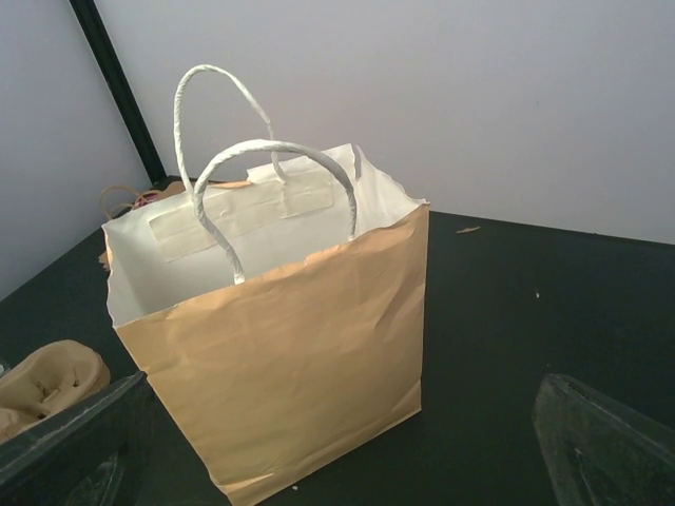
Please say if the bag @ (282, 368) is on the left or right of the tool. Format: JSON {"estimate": "left"}
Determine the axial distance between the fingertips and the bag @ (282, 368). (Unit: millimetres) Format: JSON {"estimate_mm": 147}
